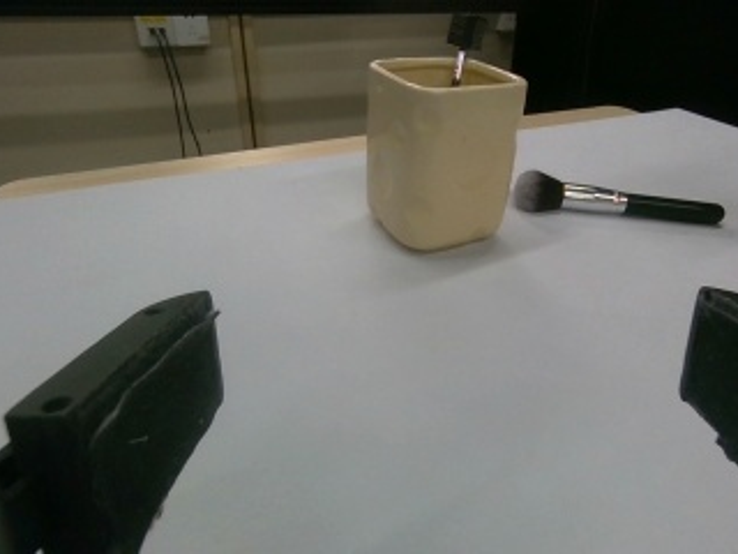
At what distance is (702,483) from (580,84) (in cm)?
151.6

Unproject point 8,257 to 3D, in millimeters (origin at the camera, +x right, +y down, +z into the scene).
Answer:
(-228, -12, 331)

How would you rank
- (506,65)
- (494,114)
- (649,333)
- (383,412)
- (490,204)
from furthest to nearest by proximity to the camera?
(506,65), (490,204), (494,114), (649,333), (383,412)

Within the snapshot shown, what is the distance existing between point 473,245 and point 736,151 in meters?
0.400

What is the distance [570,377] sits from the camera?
0.243 m

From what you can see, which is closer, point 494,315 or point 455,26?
point 494,315

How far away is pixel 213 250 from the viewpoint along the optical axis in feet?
1.113

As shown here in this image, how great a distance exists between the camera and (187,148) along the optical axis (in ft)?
4.820

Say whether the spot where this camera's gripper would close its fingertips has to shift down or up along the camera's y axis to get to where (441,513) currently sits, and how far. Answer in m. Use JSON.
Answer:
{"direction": "down", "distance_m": 0.081}

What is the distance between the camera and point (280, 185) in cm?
42.4

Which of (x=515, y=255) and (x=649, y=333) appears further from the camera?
(x=515, y=255)

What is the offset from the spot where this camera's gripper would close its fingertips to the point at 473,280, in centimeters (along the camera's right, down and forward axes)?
(4.9, -0.5, 20.1)

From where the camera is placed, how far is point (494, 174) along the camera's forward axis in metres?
0.317

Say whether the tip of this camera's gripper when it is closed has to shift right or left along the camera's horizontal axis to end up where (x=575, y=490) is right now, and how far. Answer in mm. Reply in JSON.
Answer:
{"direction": "right", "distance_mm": 64}

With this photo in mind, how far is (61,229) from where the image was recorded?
360mm

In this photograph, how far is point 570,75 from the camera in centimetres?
144.3

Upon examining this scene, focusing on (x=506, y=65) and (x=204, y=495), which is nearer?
(x=204, y=495)

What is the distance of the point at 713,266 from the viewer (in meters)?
0.332

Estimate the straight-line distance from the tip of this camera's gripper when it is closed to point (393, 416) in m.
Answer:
0.124

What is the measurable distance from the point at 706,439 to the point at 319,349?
185 mm

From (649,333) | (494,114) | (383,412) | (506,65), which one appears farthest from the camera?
(506,65)

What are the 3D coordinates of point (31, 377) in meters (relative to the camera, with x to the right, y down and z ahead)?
(-0.158, 0.047, 0.244)

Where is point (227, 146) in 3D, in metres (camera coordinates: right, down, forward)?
(-0.422, -0.391, 1.528)

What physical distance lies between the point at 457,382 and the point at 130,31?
1370mm

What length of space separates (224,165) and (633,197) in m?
0.382

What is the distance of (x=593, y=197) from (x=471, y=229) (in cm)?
12.3

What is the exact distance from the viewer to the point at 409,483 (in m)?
0.196
